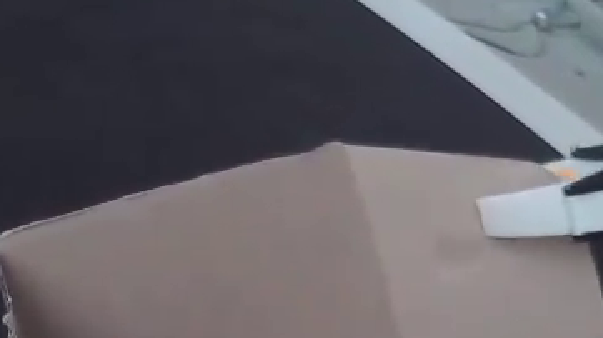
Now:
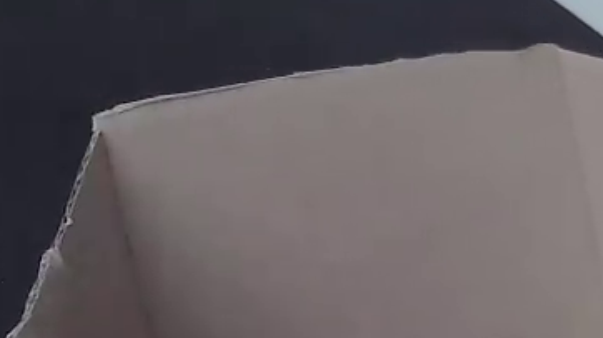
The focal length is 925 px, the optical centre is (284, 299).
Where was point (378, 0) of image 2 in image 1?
[332, 105]
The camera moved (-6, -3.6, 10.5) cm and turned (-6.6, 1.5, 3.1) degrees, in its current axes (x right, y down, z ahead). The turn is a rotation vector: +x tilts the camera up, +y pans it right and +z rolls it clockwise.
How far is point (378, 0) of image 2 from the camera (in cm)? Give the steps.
In image 1: (332, 105)
Lens distortion: too large to triangulate
Depth by eye ≈ 64.9 cm
